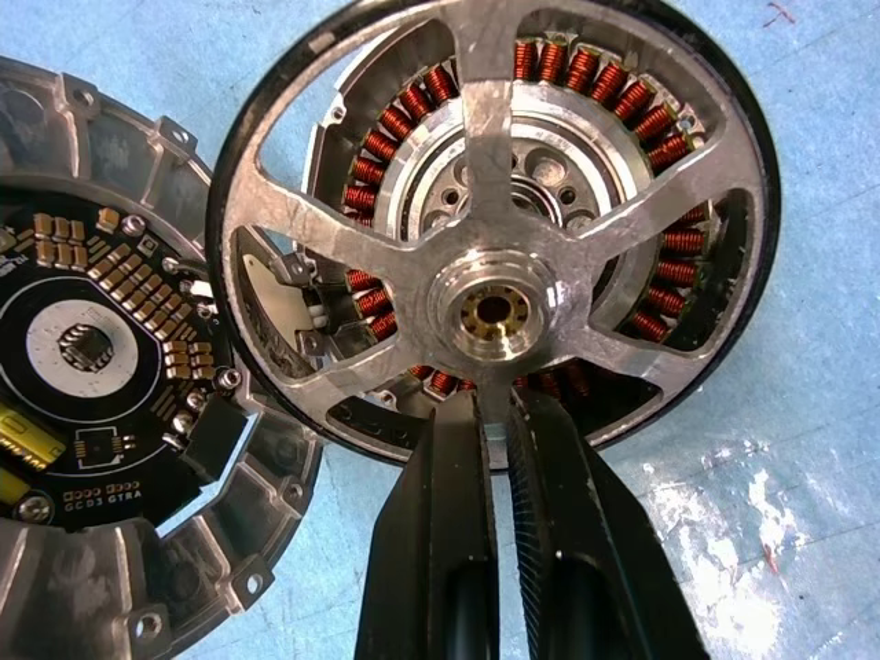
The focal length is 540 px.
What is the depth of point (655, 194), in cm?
7.9
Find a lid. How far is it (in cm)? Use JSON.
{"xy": [129, 411], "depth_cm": 8.9}
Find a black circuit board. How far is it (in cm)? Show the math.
Position in the image: (103, 370)
Edge pixels: (116, 209), (116, 520)
Apparent span = 520 − 209 = 311 px
Physical span ≈ 5.3 cm
Depth = focal length × physical span / apparent span = 540 × 5.3 / 311 = 9.2 cm
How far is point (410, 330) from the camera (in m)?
0.09
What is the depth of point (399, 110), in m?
0.12
